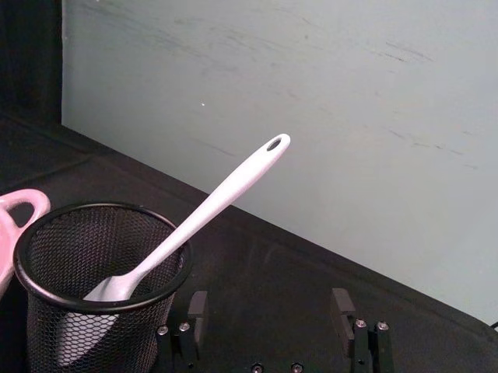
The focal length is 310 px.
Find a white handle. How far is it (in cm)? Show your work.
Pixel: (258, 163)
Endpoints: (137, 274), (288, 136)
Apparent size = sqrt((288 - 137)**2 + (274 - 136)**2) = 205 px
True size ~ 12.8 cm
Distance from the camera = focal length * true size / apparent size = 310 * 12.8 / 205 = 19.4 cm
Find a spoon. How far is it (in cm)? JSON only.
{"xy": [117, 287], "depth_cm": 19.4}
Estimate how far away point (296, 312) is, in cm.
31.4
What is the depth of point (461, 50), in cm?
54.9
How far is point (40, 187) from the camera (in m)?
0.354
